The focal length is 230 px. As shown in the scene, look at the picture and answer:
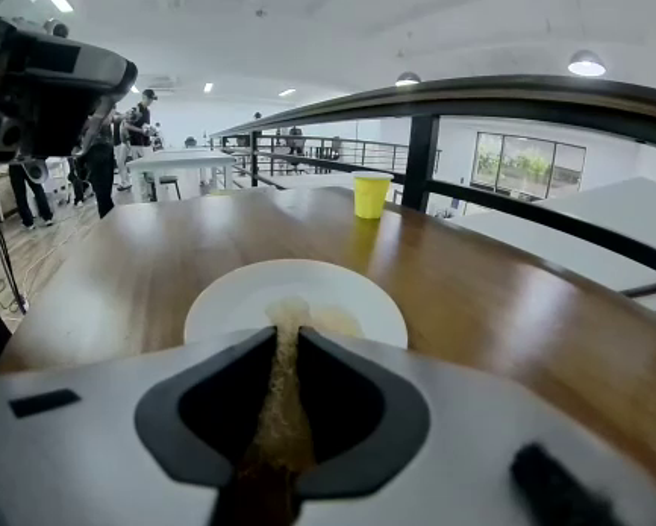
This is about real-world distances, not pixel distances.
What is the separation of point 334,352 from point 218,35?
451.6 centimetres

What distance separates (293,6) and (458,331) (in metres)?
4.791

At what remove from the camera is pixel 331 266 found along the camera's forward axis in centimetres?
22.6

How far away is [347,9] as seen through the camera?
247.1 centimetres

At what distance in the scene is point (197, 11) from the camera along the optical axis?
1809mm

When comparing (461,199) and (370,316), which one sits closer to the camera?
(370,316)

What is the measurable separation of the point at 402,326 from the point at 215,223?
0.969 ft

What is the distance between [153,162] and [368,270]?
1738mm

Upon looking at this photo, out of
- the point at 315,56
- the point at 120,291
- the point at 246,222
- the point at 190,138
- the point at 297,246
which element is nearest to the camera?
the point at 120,291

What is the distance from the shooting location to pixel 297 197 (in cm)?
50.8

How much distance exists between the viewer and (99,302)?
0.137 metres

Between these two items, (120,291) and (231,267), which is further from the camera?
(231,267)

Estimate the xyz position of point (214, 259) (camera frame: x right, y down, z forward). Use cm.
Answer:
(-12.3, 0.0, 23.2)

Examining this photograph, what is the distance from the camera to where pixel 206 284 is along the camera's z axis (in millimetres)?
191

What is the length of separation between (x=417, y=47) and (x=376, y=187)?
5310 mm

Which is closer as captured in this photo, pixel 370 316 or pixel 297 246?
pixel 370 316

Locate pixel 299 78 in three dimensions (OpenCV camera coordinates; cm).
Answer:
(-41.2, -333.6, 328.8)

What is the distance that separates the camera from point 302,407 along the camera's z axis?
0.112m

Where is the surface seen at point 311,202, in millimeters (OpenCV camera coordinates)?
(-35, -132, 486)

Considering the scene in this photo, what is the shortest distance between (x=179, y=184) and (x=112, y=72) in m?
3.181

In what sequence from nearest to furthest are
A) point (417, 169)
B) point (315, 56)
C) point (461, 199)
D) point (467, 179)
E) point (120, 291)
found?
point (120, 291), point (461, 199), point (417, 169), point (315, 56), point (467, 179)

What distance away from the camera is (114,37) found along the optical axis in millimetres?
1450

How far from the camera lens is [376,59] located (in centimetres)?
348.8
